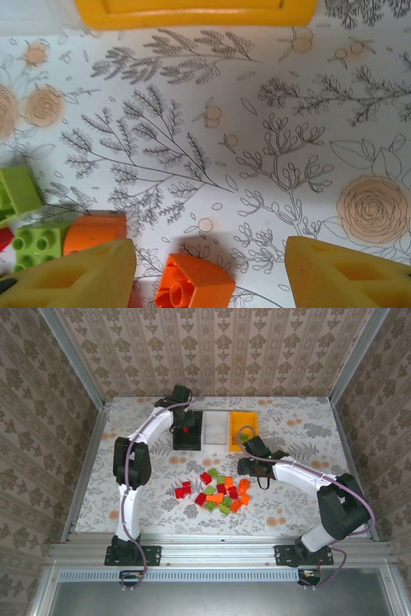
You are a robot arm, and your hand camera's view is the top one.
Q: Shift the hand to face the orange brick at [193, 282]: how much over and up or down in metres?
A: 0.008 m left, then 0.042 m down
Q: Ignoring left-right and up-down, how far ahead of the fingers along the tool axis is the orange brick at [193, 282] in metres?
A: 0.018 m
